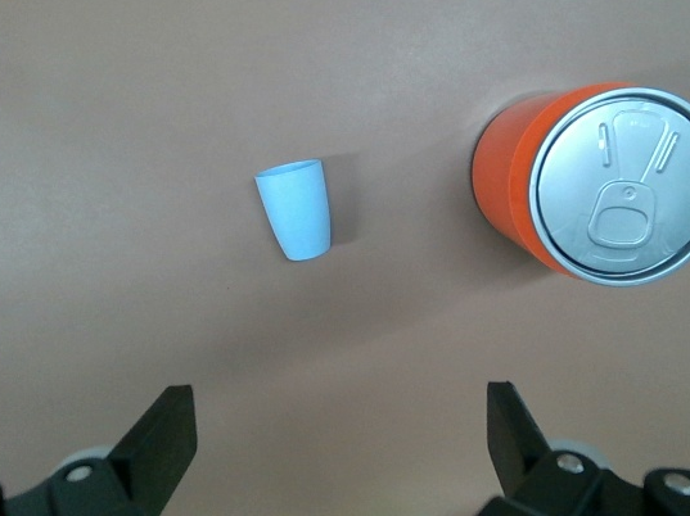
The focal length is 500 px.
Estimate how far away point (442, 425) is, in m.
0.659
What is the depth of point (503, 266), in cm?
62.2
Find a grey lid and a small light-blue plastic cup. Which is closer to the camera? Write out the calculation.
Grey lid: at (630, 176), depth ≈ 40.6 cm
Small light-blue plastic cup: at (292, 188), depth ≈ 53.5 cm
Compare the depths: 40.6 < 53.5
Answer: grey lid
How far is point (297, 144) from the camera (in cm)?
60.0
